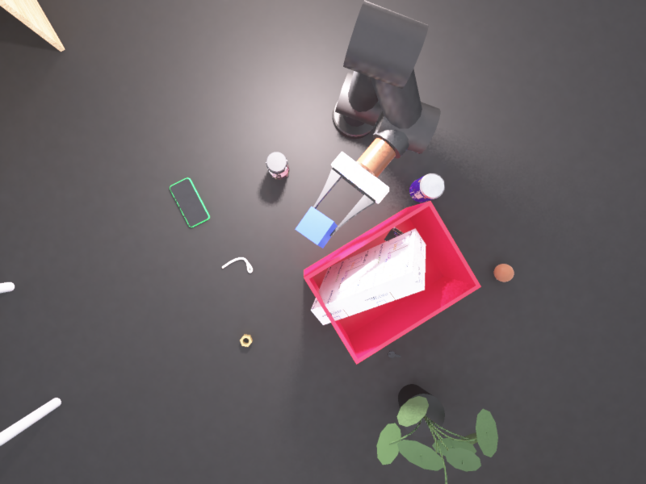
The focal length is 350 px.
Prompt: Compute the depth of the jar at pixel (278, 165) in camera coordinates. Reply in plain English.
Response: It's roughly 98.8 cm from the lens.

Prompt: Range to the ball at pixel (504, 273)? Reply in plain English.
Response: The camera is 109.5 cm from the ball at pixel (504, 273).

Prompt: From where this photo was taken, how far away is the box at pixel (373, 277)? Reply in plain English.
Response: It's about 86.6 cm away.

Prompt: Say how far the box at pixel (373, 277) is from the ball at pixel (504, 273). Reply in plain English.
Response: roughly 49.3 cm

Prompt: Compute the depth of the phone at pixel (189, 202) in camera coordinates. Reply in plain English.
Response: Roughly 109.0 cm.

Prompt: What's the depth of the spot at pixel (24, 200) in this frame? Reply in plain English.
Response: Estimated at 107.4 cm.

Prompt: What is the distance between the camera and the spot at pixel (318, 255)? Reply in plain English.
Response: Its depth is about 112.0 cm.

